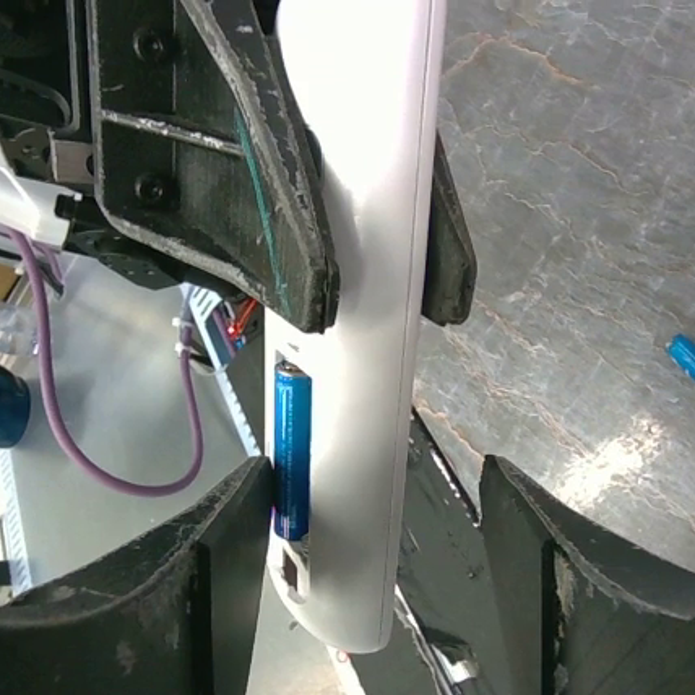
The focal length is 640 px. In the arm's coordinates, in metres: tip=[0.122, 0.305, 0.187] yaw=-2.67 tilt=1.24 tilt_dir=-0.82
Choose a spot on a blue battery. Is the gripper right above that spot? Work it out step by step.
Blue battery: pixel (687, 356)
Going straight down, the gripper lands at: (374, 468)
Gap right in the picture ~ 0.034 m
Gap up in the picture ~ 0.061 m
Picture right, in the arm's axes = (cos(yaw), sin(yaw)) = (cos(-2.67), sin(-2.67)) = (-0.891, -0.454)
Picture up, in the arm's axes = (-sin(yaw), cos(yaw)) = (0.454, -0.891)
Move = gap right * picture right + gap up * picture up = 0.034 * (-0.891, -0.454) + 0.061 * (0.454, -0.891) = (-0.003, -0.070) m
New position = tip + move = (0.122, 0.305) + (-0.003, -0.070) = (0.119, 0.235) m
Length of the move = sqrt((-0.003)**2 + (-0.070)**2) = 0.070 m
Lined up (within 0.02 m)? 0.070 >= 0.02, so no
